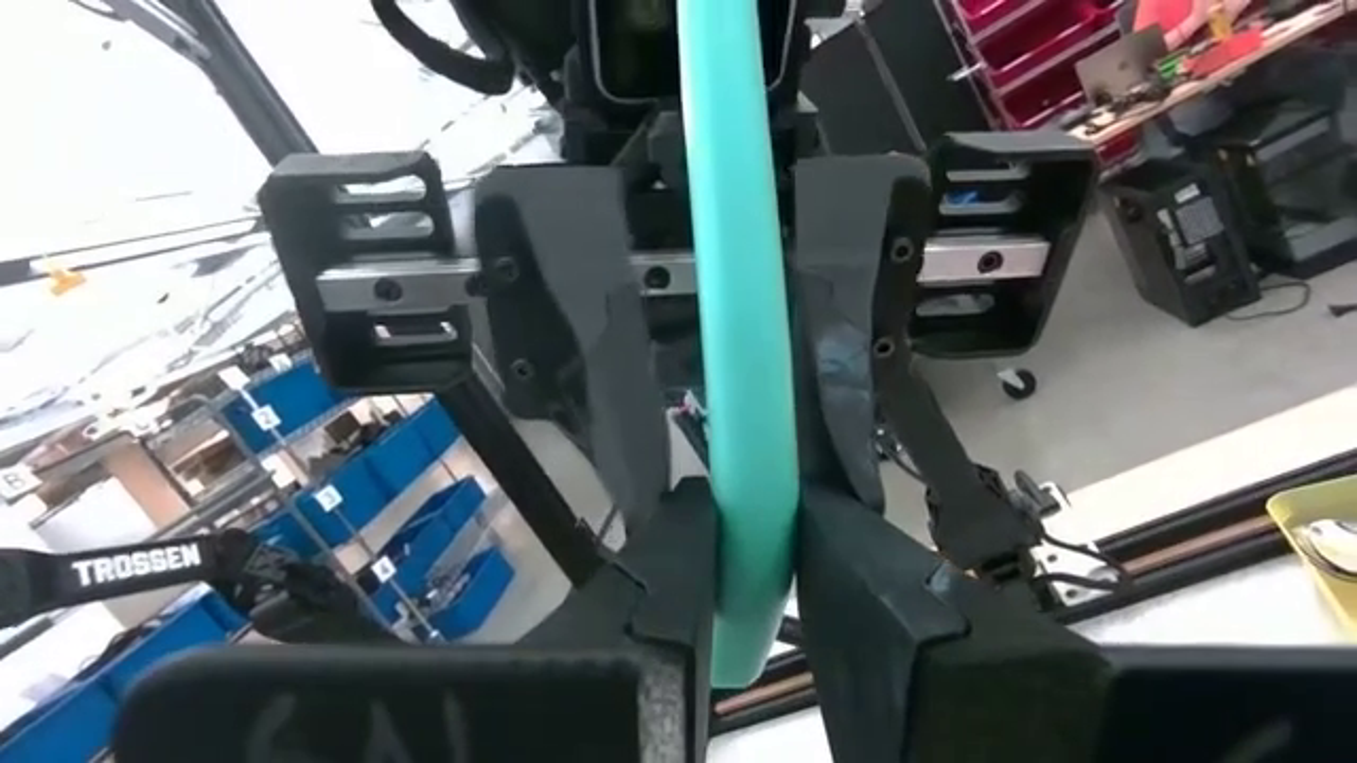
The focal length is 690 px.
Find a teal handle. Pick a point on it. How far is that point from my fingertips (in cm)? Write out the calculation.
Where the fingertips would meet: at (747, 502), depth: about 10.9 cm
Teal handle: at (736, 229), depth: about 9.1 cm
Forward = object depth - fingertip depth = 9.1 - 10.9 = -1.8 cm
Right of the fingertips: about -0.3 cm
Down from the fingertips: about -3.9 cm
Total distance = sqrt(forward^2 + right^2 + down^2) = sqrt((-1.8)^2 + (-0.3)^2 + (-3.9)^2) = 4.3 cm
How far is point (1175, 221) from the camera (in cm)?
241.3
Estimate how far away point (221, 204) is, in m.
3.525
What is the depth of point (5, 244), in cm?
275.6
